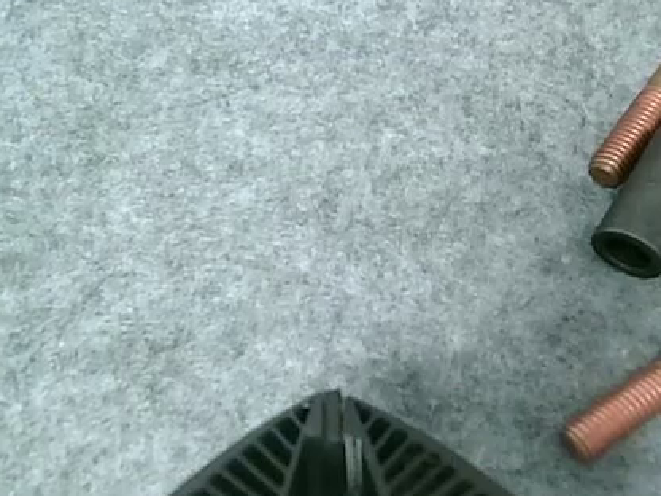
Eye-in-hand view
Between point (261, 484) and point (202, 58), the one that lies farther from the camera is point (202, 58).
Between point (172, 242) and point (89, 7), the one that lies farther from the camera is point (89, 7).
The estimated depth of point (429, 212) from the camera is 0.178 metres.
Measured from the camera, point (452, 91) is 0.192 metres away.
The distance from the camera to point (43, 62) is 0.204 metres.
distance from point (452, 91) to point (202, 58) is roughly 0.068 metres
